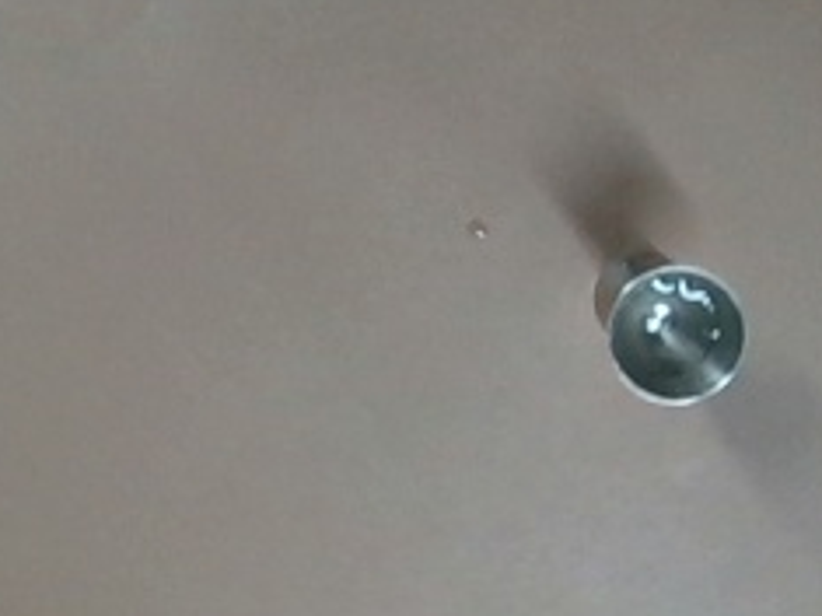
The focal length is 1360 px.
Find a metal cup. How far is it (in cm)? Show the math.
Position in the image: (673, 323)
Endpoints: (609, 347), (734, 302)
Size in pixels = √((734 − 609)² + (347 − 302)²) = 133 px
True size ≈ 4.6 cm
Depth = focal length × true size ÷ size in pixels = 1360 × 4.6 ÷ 133 = 47.0 cm
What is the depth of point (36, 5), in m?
0.599
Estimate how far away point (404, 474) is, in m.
0.607
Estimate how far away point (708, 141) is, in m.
0.578
